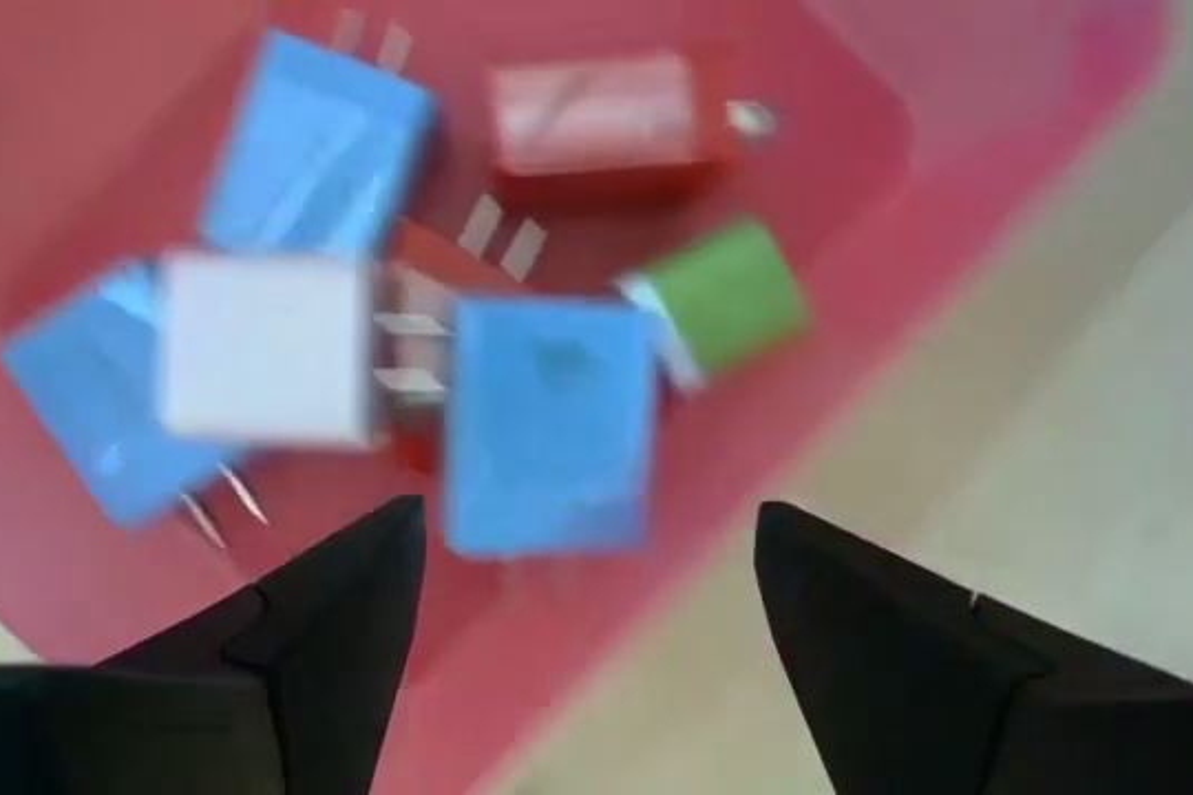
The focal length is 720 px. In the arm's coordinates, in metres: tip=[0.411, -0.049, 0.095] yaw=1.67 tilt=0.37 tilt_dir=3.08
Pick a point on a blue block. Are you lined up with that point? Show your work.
Blue block: pixel (551, 409)
Going straight down, the gripper lands at: (554, 493)
Offset right in the picture ≈ -0.001 m
Offset up in the picture ≈ 0.018 m
Picture right, in the arm's axes = (cos(yaw), sin(yaw)) = (cos(1.67), sin(1.67)) = (-0.099, 0.995)
Picture up, in the arm's axes = (-sin(yaw), cos(yaw)) = (-0.995, -0.099)
Move = offset right * picture right + offset up * picture up = -0.001 * (-0.099, 0.995) + 0.018 * (-0.995, -0.099) = (-0.018, -0.003) m
New position = tip + move = (0.411, -0.049) + (-0.018, -0.003) = (0.393, -0.052) m
Distance to move = sqrt((-0.018)^2 + (-0.003)^2) = 0.018 m
Lined up (within 0.02 m)? 0.018 < 0.02, so yes
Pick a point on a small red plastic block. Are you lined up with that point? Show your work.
Small red plastic block: pixel (615, 135)
Going straight down, the gripper lands at: (554, 493)
Offset right in the picture ≈ 0.014 m
Offset up in the picture ≈ 0.080 m
Picture right, in the arm's axes = (cos(yaw), sin(yaw)) = (cos(1.67), sin(1.67)) = (-0.099, 0.995)
Picture up, in the arm's axes = (-sin(yaw), cos(yaw)) = (-0.995, -0.099)
Move = offset right * picture right + offset up * picture up = 0.014 * (-0.099, 0.995) + 0.080 * (-0.995, -0.099) = (-0.081, 0.006) m
New position = tip + move = (0.411, -0.049) + (-0.081, 0.006) = (0.330, -0.043) m
Distance to move = sqrt((-0.081)^2 + 0.006^2) = 0.081 m
Lined up (within 0.02 m)? 0.081 >= 0.02, so no
